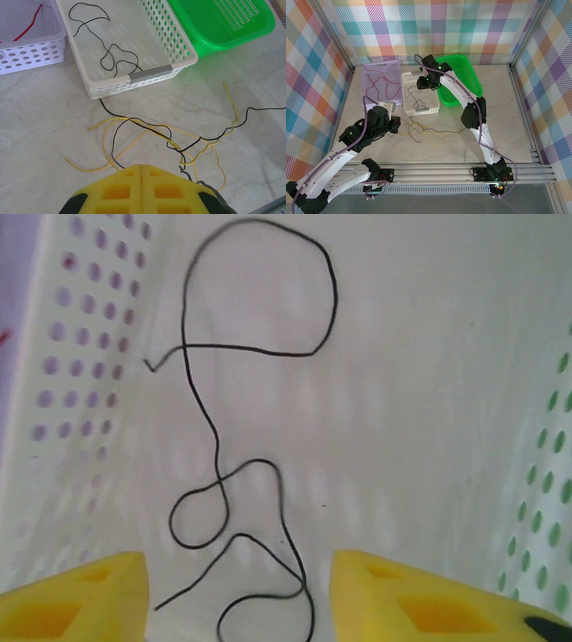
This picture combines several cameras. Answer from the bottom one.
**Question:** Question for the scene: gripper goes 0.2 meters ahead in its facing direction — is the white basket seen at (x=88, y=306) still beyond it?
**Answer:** no

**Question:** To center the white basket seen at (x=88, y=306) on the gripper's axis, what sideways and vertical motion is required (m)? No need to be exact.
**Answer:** 0.07 left, 0.02 up

